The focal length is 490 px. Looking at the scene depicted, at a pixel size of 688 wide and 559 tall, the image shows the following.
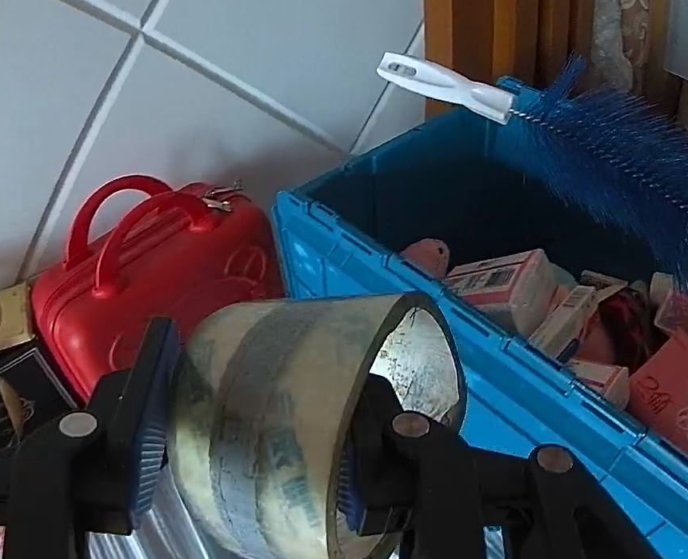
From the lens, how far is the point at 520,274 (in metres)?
0.440

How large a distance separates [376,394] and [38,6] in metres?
0.543

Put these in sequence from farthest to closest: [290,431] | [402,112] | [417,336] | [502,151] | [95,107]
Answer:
[402,112] → [502,151] → [95,107] → [417,336] → [290,431]

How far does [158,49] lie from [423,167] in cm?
35.6

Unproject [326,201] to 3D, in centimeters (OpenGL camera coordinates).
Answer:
(-1.7, 8.0, -50.4)

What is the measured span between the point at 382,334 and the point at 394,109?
0.804 m

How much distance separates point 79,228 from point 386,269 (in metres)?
0.339

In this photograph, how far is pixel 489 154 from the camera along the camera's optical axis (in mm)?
689

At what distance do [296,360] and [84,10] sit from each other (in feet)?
1.746

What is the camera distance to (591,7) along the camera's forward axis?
33.82 inches

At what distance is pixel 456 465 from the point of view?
0.256 ft

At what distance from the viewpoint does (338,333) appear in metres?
0.105

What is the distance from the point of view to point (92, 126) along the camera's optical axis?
20.35 inches

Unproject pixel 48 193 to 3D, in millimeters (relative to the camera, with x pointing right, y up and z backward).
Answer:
(-364, 100, -524)

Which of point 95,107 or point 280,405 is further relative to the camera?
point 95,107

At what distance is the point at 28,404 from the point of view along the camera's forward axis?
0.516 metres

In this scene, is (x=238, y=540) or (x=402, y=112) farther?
(x=402, y=112)

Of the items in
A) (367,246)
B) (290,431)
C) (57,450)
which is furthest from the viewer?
(367,246)

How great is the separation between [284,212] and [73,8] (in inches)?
13.13

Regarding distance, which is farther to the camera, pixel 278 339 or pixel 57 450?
pixel 278 339

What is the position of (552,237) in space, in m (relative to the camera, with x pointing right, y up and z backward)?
(0.315, 0.051, -0.692)

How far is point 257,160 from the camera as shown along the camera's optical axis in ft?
2.326

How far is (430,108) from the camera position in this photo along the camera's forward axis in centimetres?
79.6
